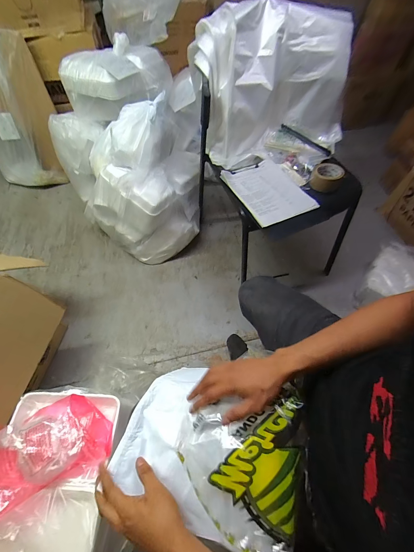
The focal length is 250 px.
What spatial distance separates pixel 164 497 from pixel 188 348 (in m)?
0.667

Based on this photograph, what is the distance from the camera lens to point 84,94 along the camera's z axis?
3.524 feet

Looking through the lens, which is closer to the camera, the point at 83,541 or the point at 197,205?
the point at 83,541

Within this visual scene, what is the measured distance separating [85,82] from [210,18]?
1.873 feet

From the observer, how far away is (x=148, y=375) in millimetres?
928

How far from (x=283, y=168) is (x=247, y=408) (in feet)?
2.859

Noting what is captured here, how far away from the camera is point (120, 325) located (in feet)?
3.438

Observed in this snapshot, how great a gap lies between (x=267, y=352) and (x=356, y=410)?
19.9 centimetres

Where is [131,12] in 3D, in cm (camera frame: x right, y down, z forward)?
(-38.1, -132.3, 128.2)

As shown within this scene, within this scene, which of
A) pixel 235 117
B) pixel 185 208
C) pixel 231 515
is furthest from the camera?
pixel 185 208

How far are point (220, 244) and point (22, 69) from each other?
1.296 metres

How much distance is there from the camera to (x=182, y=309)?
107.1 centimetres

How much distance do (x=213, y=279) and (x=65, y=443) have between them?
776mm

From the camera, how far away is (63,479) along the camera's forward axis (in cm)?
57.0

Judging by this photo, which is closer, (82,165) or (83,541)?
(83,541)

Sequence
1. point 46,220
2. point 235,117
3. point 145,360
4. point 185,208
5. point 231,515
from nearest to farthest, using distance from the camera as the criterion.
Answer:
point 231,515 < point 235,117 < point 145,360 < point 185,208 < point 46,220

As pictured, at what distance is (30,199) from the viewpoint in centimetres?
161.0

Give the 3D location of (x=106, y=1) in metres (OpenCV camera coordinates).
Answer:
(-0.464, -1.267, 1.182)

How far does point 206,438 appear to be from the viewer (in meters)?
0.400

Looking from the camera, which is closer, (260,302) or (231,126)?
(260,302)

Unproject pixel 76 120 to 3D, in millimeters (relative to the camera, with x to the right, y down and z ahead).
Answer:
(-624, -741, 1205)

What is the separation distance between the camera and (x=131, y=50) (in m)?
1.131

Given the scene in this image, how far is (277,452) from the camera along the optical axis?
356mm
